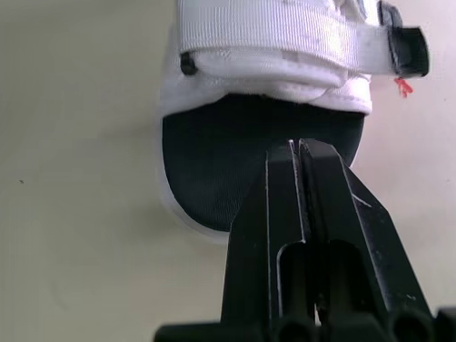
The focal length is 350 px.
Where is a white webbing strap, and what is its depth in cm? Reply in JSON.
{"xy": [240, 21], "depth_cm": 11.3}
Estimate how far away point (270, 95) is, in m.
0.127
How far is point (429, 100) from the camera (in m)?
0.231
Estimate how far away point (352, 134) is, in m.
0.148
